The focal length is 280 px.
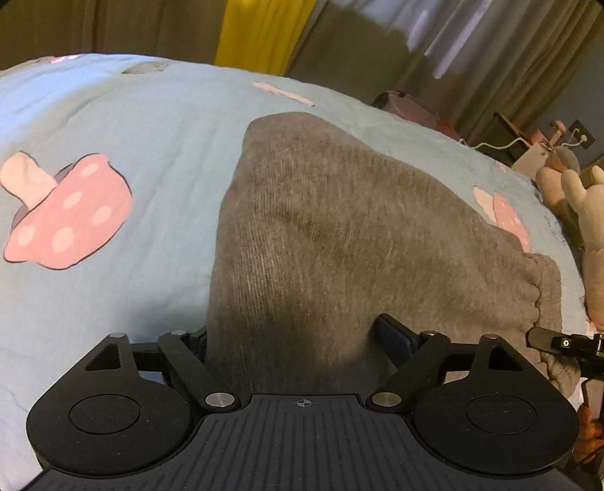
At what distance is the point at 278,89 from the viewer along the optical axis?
32.5 cm

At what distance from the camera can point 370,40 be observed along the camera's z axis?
832 millimetres

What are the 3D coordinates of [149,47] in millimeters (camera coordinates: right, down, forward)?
(-527, -695, 666)

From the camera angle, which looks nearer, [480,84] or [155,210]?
[155,210]

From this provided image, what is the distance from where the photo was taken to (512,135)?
1.018 meters

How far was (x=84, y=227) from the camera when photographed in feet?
0.454

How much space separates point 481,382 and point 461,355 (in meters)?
0.019

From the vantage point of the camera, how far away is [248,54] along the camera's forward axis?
806mm

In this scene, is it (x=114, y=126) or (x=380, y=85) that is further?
(x=380, y=85)

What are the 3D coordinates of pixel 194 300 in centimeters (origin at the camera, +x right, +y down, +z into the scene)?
(-6.0, 2.8, 14.6)

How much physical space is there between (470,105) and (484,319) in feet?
4.532

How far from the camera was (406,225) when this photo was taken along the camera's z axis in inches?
6.28

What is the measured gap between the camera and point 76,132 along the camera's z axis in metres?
0.170

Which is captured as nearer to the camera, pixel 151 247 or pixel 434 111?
pixel 151 247

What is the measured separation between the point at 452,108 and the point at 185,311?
1433mm

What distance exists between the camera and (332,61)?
35.67 inches

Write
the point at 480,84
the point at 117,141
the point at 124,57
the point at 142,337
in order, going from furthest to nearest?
the point at 480,84
the point at 124,57
the point at 117,141
the point at 142,337

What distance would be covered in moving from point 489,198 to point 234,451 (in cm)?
47.2

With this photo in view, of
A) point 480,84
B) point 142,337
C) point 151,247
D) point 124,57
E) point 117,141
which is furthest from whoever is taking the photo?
point 480,84

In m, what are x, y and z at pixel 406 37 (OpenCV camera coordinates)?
(0.408, -0.840, 0.820)

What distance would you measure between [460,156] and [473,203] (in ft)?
0.484

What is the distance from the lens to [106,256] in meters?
0.137

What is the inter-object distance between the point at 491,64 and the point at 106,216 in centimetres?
150.6
